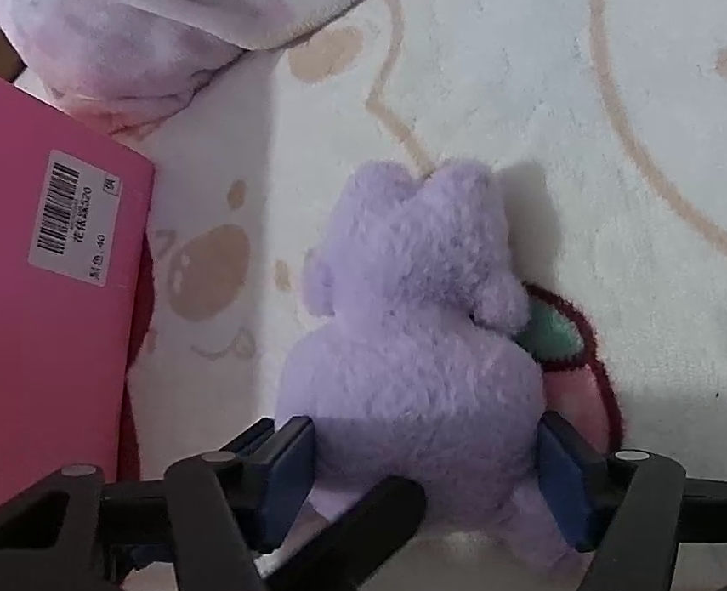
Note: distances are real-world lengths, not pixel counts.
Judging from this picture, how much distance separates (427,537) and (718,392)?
83 mm

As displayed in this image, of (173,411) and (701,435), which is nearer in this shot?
(701,435)

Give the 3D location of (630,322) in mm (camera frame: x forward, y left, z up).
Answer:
(143, -64, -7)

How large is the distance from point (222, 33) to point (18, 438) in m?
0.172

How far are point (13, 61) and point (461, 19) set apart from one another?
368 mm

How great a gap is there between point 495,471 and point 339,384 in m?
0.038

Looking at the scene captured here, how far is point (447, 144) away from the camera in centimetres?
18.6

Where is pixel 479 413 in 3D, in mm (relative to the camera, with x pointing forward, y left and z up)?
(125, -23, -24)

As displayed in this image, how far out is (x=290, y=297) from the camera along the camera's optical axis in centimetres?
21.1

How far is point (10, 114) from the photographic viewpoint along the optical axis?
0.214 m

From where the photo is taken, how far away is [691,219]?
0.457 ft

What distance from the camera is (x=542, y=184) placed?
16.5 cm

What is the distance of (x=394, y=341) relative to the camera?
0.450 feet

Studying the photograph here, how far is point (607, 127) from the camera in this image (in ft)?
0.515

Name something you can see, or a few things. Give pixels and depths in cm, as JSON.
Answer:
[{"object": "purple plush toy", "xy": [417, 345], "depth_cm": 13.5}]

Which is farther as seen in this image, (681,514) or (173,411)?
(173,411)

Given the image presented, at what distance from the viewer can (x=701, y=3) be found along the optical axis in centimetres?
14.7

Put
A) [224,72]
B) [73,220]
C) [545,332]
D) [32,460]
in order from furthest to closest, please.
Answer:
1. [224,72]
2. [73,220]
3. [32,460]
4. [545,332]
